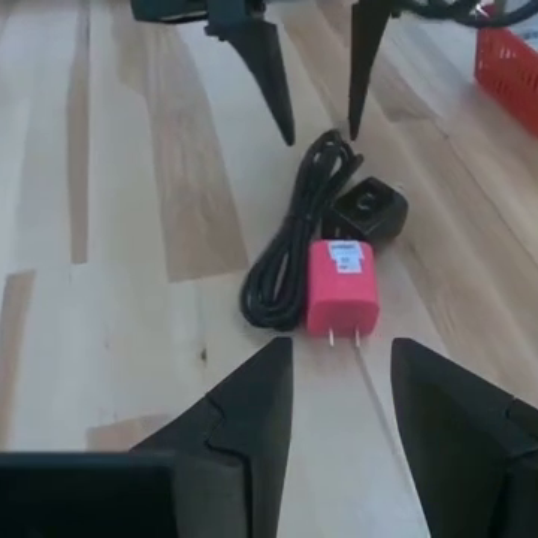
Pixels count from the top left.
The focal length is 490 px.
- How deep is the red-pink charger plug seen at (342,287) relative to the fingertips, in the gripper's pointing direction?
- 11.6 cm
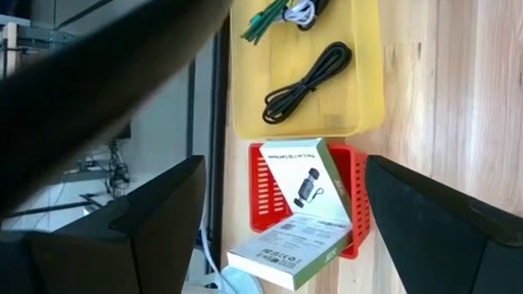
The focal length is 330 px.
- How deep is the yellow tray seen at (363,48) relative to the fingertips, in the gripper's pointing direction?
- 23.4 cm
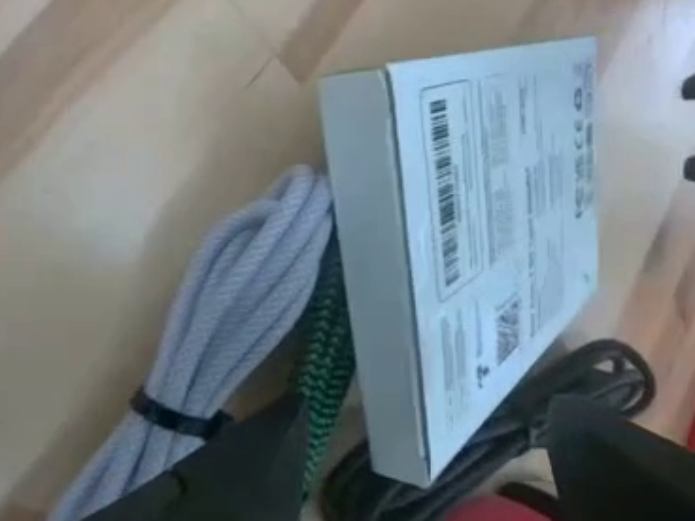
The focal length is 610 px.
- How deep is the box seen at (474,214) relative to the fingertips, in the gripper's pointing direction?
- 3.2 cm
